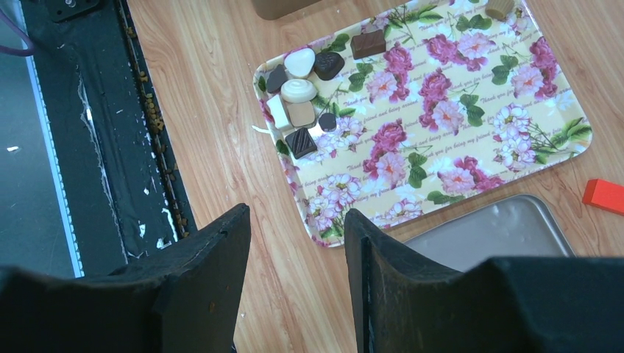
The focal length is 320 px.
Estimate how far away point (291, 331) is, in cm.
32.9
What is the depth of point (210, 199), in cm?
35.4
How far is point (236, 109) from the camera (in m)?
0.36
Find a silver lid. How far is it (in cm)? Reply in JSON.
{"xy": [493, 228], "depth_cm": 31.5}
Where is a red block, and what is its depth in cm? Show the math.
Position in the image: (603, 195)
Opposite edges: (602, 209), (610, 182)
Span in the image = √((610 - 602)² + (209 - 182)²) = 28 px
Real span ≈ 2.7 cm
Distance = focal length · real span / span in the image = 320 · 2.7 / 28 = 30.9 cm
